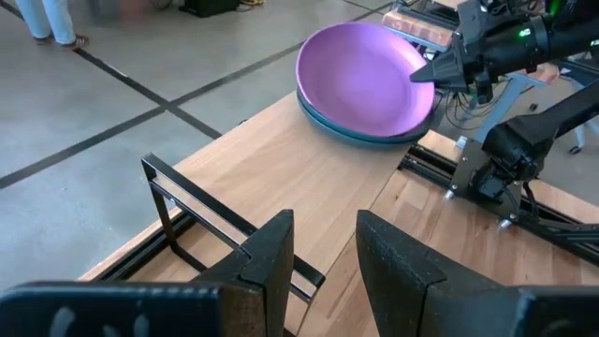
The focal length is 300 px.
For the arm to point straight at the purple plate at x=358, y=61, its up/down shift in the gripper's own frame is 6 cm up.
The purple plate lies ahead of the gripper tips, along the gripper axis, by 40 cm.
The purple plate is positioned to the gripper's right.
